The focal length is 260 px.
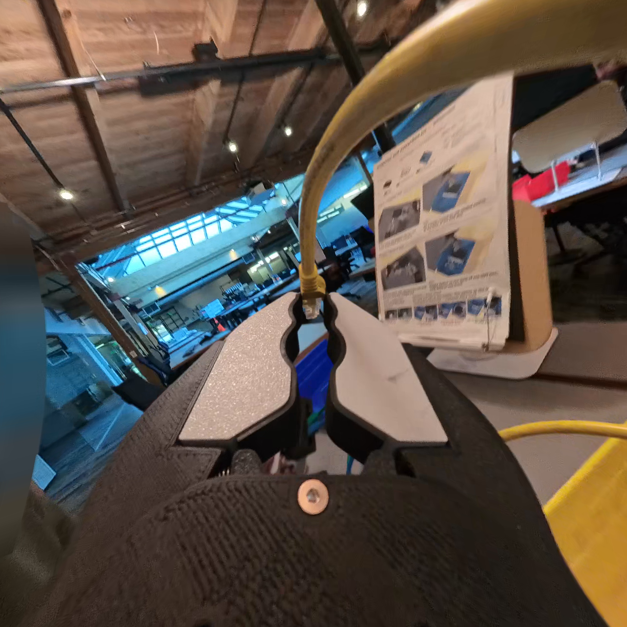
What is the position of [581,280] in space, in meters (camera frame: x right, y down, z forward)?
(1.806, -0.224, 1.775)

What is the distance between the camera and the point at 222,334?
11.140ft

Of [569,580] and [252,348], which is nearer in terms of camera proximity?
[569,580]

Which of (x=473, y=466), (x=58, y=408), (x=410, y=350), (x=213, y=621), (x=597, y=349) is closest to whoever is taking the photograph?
(x=213, y=621)

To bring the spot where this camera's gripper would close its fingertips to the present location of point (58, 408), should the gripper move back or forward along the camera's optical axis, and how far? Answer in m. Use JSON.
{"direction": "forward", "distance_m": 4.405}

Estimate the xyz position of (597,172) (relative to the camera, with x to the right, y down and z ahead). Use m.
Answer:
(1.342, -0.667, 1.245)

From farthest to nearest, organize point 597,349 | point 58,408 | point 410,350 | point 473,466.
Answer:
1. point 58,408
2. point 597,349
3. point 410,350
4. point 473,466

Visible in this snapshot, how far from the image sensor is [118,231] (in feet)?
15.30

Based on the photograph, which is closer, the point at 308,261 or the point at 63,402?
the point at 308,261

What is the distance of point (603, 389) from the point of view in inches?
14.77

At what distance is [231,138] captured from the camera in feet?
15.19

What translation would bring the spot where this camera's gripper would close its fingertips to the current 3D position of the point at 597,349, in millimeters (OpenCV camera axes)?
(474, 68, 294)

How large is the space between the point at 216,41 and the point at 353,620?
12.565 feet

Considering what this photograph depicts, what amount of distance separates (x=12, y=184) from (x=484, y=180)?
4835mm

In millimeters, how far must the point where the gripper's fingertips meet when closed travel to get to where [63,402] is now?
6591

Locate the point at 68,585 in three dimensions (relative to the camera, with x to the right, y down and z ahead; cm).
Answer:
(-4.0, 4.4, 4.3)

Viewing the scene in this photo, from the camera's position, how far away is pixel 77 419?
15.828ft

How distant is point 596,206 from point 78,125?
14.737ft

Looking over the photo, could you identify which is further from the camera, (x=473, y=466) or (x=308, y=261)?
(x=308, y=261)

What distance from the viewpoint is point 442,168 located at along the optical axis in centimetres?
50.0

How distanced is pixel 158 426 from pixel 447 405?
0.249ft

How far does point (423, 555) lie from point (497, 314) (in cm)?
46.1

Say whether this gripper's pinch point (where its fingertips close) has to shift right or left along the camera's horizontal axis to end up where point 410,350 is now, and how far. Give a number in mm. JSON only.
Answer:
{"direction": "right", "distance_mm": 33}

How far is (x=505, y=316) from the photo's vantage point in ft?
1.32

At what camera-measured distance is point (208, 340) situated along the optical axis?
342.7cm

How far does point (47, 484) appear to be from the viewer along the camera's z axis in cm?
377.9

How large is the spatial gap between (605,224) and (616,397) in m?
1.70
